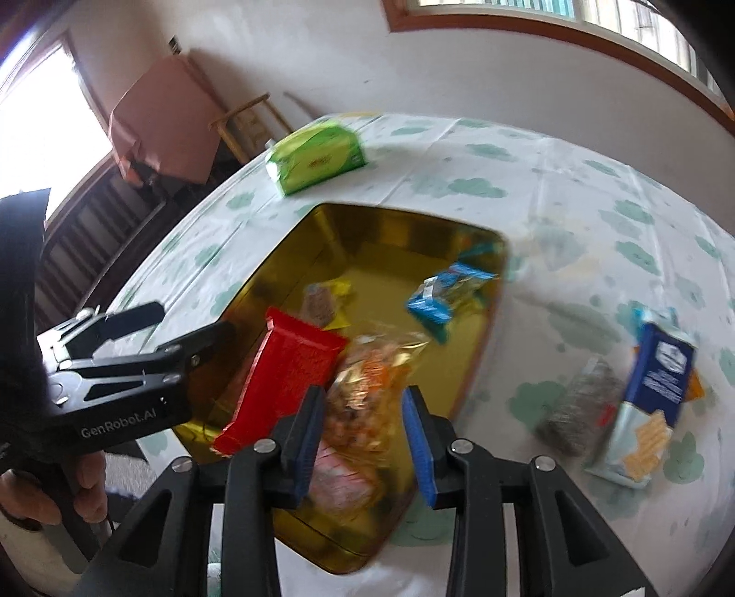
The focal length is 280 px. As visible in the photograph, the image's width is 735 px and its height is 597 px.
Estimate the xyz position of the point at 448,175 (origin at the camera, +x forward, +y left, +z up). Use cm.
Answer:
(31.4, -11.0, 18.1)

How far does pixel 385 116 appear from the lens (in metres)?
0.493

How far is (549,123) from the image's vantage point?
69.3cm

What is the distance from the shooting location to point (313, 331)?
0.193 metres

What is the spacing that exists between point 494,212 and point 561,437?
229mm

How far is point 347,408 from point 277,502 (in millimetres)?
106

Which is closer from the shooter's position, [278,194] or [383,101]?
[278,194]

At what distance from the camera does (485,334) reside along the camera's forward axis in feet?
0.508

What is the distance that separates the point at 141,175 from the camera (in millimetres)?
1529

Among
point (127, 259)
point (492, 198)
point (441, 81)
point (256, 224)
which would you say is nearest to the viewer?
point (492, 198)

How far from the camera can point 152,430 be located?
77 millimetres

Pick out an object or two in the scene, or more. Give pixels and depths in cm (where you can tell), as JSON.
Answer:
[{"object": "clear snack bag", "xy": [372, 391]}, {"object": "gold tin", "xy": [294, 239], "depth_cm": 23.8}]

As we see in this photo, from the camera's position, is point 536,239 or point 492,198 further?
point 492,198

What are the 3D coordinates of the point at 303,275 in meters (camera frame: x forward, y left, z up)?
(0.266, 0.056, 0.041)

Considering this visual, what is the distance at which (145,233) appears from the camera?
5.258 feet

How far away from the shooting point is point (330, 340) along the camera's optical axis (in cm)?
19.4

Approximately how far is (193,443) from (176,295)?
23.3 cm

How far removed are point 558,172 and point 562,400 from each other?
32.4 centimetres
